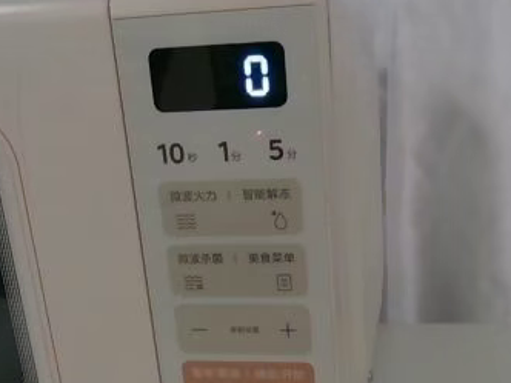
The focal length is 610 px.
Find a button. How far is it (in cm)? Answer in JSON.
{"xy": [208, 328], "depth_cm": 25.6}
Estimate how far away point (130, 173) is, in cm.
24.0
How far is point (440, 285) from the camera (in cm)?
59.8
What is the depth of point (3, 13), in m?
0.229
